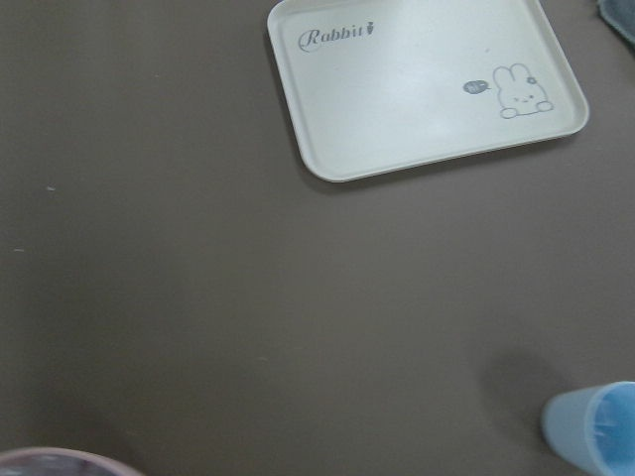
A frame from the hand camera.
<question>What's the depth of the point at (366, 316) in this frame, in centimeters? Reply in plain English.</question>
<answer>In camera coordinates, the point at (366, 316) has a depth of 42.0 centimeters.</answer>
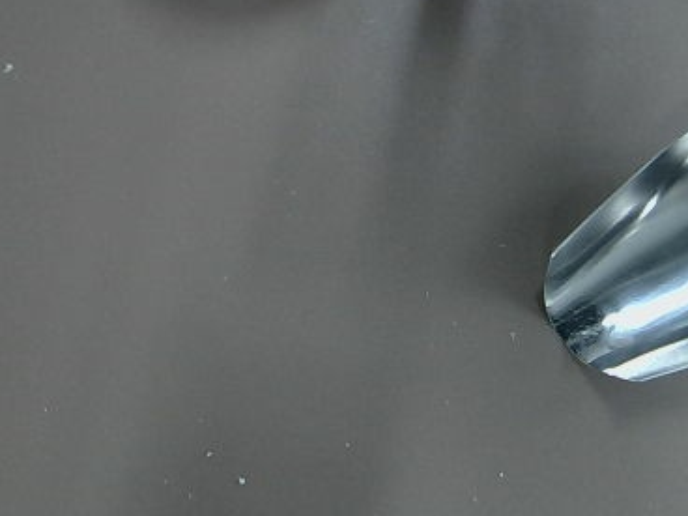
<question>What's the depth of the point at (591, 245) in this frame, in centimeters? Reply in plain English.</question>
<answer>In camera coordinates, the point at (591, 245) has a depth of 40.4 centimeters.</answer>
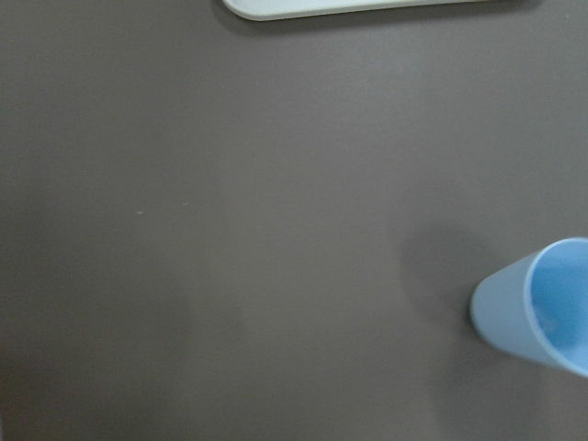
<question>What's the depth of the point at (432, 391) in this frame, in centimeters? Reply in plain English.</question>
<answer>In camera coordinates, the point at (432, 391) has a depth of 29.3 centimeters.</answer>
